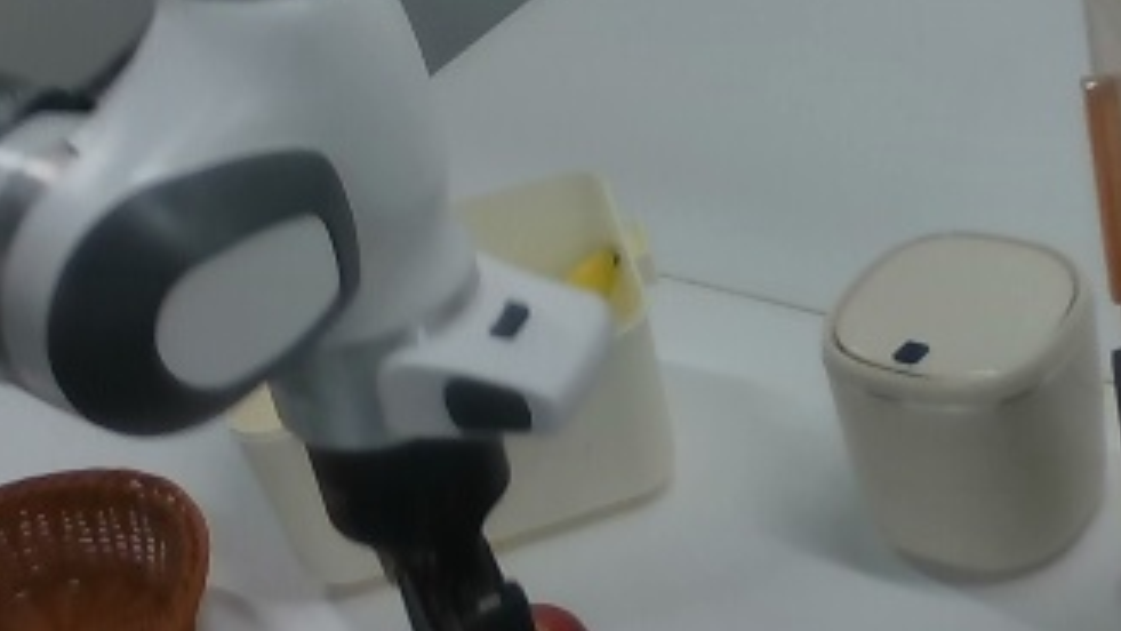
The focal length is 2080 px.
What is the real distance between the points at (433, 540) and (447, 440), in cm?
4.3
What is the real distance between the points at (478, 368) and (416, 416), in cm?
3.2
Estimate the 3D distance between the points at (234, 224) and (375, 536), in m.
0.181
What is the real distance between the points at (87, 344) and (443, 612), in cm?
22.8
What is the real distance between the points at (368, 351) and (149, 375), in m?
0.103
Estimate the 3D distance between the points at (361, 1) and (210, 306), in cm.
11.5
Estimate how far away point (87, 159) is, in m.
0.661
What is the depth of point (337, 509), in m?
0.794
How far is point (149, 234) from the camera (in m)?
0.642
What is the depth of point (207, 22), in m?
0.673
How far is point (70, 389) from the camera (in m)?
0.651
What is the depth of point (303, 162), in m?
0.681
